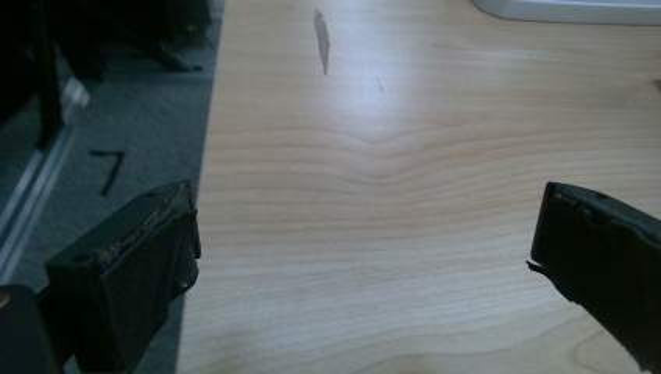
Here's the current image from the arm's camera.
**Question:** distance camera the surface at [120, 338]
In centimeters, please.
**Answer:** 5.9

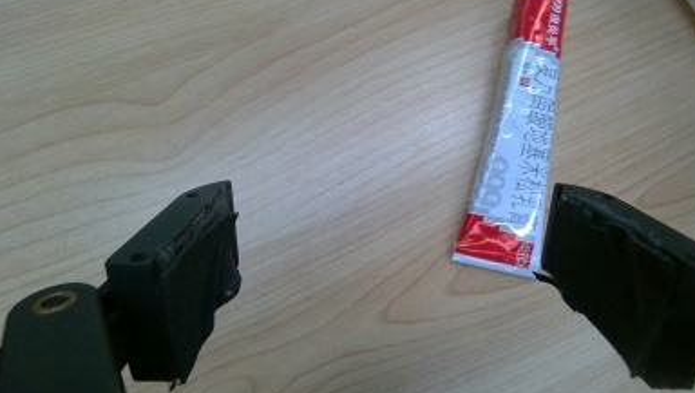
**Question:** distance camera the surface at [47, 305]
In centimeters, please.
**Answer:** 6.4

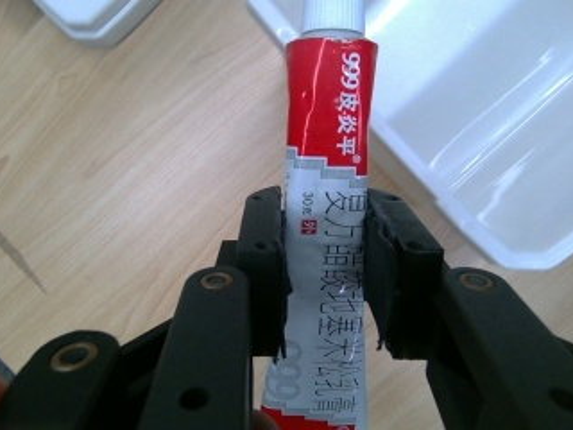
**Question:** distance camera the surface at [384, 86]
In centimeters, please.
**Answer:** 27.1

